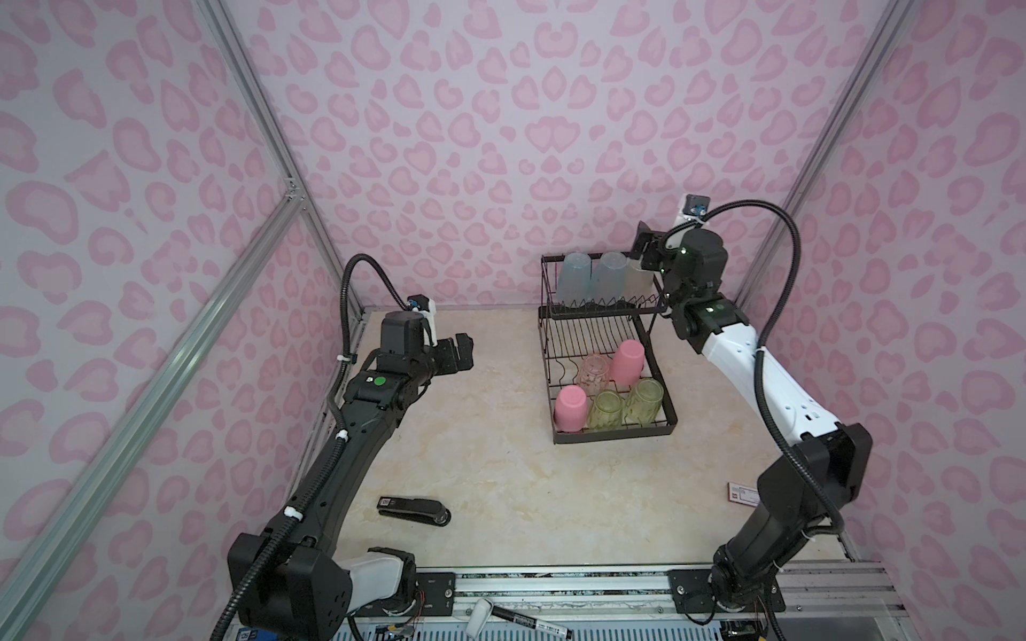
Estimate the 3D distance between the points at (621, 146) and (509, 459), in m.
0.760
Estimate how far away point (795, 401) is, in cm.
48.7
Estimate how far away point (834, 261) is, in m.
0.898
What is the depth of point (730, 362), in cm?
55.1
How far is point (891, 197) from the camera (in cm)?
75.7
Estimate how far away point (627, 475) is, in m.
0.900
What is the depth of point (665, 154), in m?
0.921
